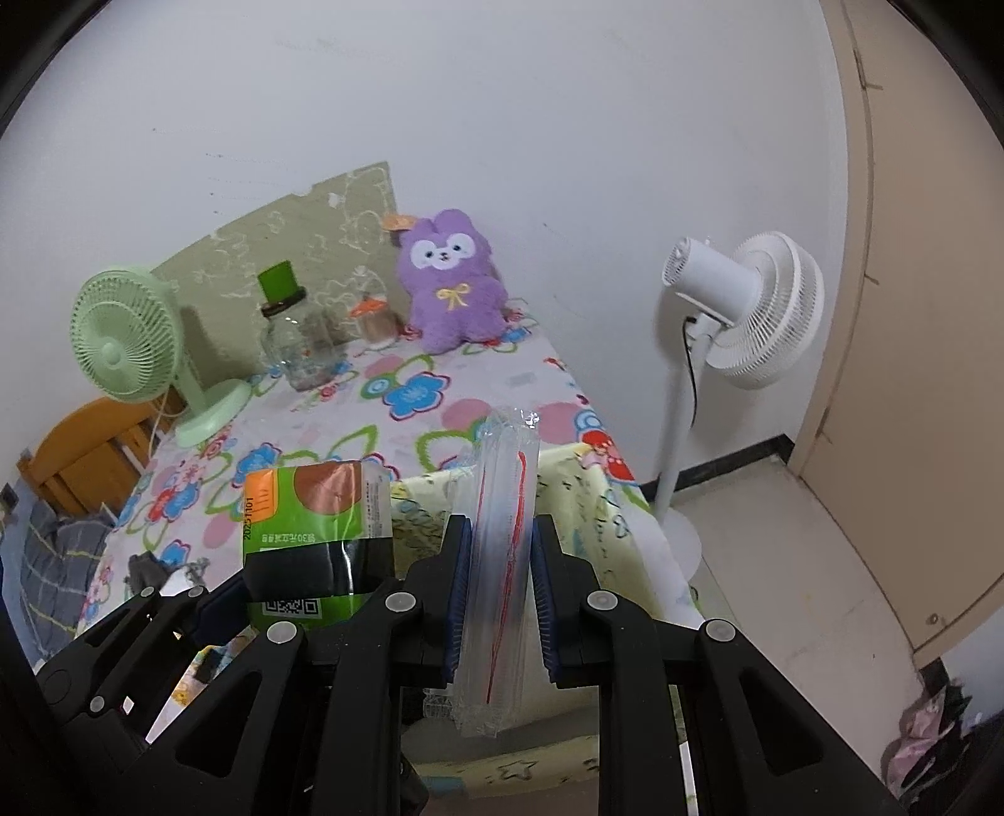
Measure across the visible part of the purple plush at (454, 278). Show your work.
Real span: about 12.2 cm
Edge pixels: (407, 291), (492, 268)
Apparent span = sqrt((492 - 407)^2 + (291 - 268)^2) = 88 px
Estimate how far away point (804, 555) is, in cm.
83.8
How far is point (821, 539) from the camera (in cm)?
85.0
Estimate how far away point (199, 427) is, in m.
0.482
